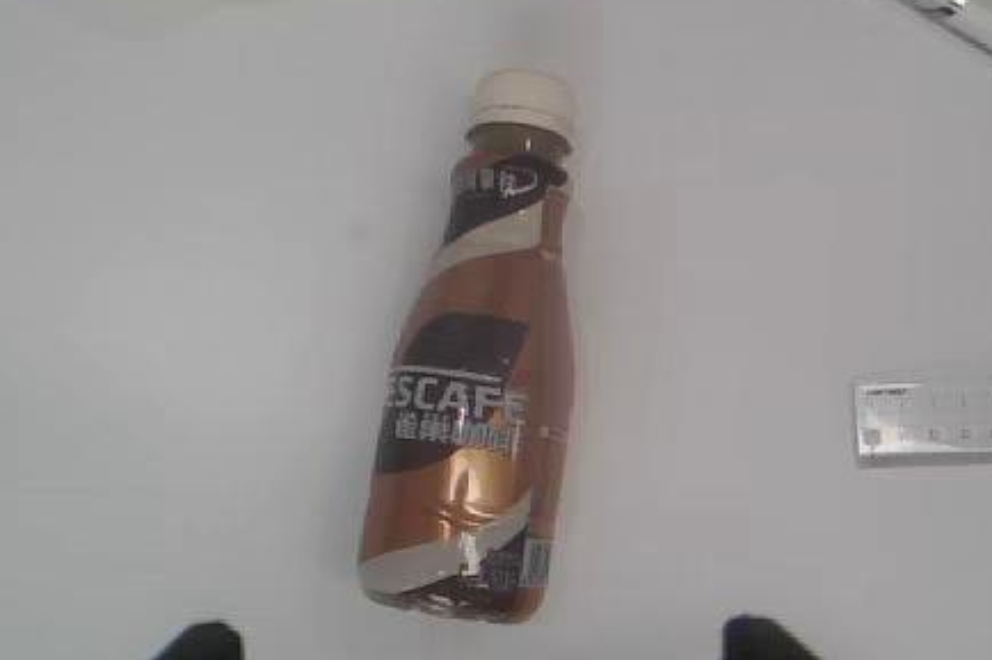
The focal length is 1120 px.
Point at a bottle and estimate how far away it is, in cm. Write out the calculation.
Position in the image: (481, 387)
Opposite edges: (445, 615), (532, 74)
Size in pixels = √((532 - 445)² + (615 - 74)²) = 548 px
Real size ≈ 16.2 cm
Distance from the camera = focal length × real size / size in pixels = 1120 × 16.2 / 548 = 33.1 cm
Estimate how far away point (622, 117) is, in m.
0.379
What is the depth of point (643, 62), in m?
0.380
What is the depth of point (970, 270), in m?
0.380
